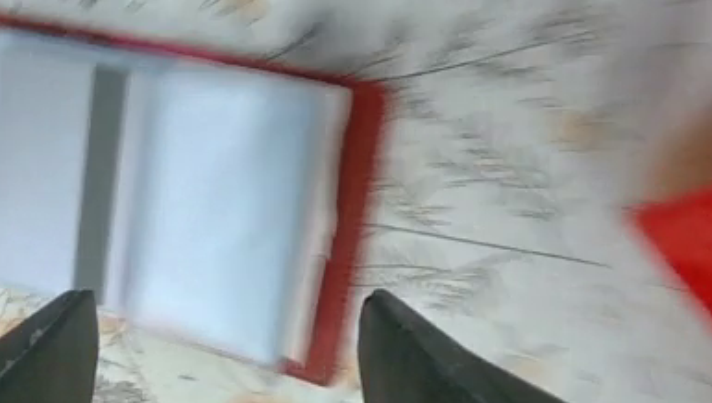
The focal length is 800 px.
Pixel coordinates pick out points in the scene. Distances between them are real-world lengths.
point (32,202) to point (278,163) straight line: 9.5 cm
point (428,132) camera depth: 25.4 cm
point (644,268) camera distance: 24.7 cm
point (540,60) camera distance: 24.1 cm
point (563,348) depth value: 25.8 cm
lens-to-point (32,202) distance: 27.5 cm
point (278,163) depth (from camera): 25.3 cm
